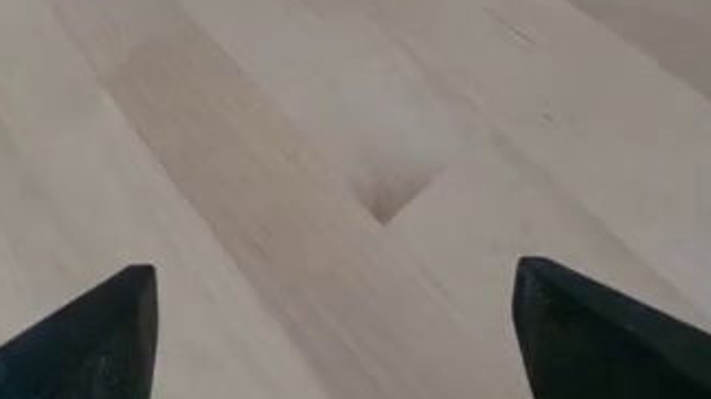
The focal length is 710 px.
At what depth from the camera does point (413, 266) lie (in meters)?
0.228

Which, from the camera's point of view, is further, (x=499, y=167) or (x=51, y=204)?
(x=51, y=204)

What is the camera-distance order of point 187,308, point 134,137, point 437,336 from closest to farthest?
1. point 437,336
2. point 187,308
3. point 134,137

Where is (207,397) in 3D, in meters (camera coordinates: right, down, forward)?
(-0.049, 0.066, 0.234)

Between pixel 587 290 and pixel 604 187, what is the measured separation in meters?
0.129

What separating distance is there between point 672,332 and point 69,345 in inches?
2.63

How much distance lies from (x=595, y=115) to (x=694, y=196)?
0.036 metres

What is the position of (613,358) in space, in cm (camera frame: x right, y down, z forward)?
(2.9, 1.8, 8.5)

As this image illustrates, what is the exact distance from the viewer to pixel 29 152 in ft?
0.956

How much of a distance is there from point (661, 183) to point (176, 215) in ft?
0.525

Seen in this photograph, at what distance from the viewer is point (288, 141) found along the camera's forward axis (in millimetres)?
256

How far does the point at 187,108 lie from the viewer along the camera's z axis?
0.274 m

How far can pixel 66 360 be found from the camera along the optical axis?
70mm

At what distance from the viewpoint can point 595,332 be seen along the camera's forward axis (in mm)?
88

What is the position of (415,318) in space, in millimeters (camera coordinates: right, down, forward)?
(18, 36, 223)

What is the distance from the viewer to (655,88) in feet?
0.736

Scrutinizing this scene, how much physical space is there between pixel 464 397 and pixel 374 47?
12.3 cm

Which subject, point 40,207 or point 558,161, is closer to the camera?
point 558,161

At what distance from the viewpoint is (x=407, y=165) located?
0.787ft

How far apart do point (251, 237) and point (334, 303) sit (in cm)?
3.9

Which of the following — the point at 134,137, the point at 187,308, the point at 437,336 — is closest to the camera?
the point at 437,336

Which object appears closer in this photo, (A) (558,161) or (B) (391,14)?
(A) (558,161)

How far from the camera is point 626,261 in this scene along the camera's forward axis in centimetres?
21.1
